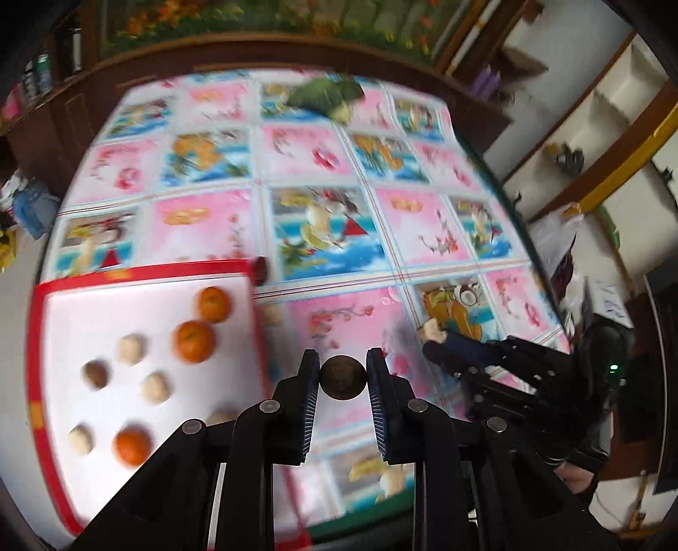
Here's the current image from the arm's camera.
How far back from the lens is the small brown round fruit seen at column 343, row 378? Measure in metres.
0.117 metres
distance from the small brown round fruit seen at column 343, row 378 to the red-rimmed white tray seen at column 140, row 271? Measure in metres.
0.220 metres
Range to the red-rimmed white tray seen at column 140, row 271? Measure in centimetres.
19.8 centimetres
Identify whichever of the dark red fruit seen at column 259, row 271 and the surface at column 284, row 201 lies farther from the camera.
the surface at column 284, row 201
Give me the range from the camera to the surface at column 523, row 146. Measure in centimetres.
130.8 centimetres
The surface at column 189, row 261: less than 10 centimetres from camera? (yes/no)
no
